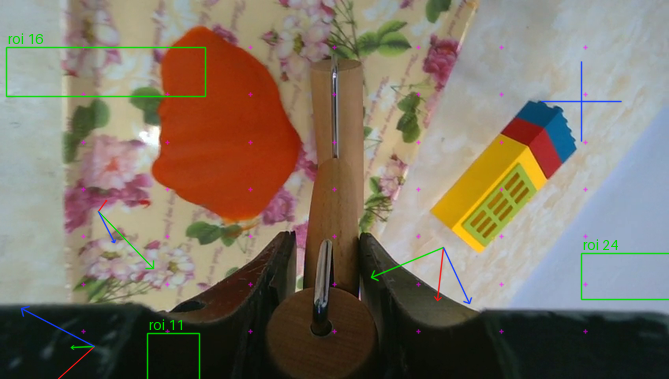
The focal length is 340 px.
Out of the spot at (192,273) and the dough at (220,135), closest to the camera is the dough at (220,135).
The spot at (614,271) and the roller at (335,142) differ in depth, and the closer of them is the roller at (335,142).
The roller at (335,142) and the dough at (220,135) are 6.9 cm apart.
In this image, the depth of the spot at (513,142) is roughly 29.9 cm.
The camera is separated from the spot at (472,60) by 25.7 cm.
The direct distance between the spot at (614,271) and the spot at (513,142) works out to 28.1 cm.
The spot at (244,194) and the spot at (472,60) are 19.5 cm apart.
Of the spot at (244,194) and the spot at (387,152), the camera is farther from the spot at (387,152).
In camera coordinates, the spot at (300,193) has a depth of 24.7 cm.
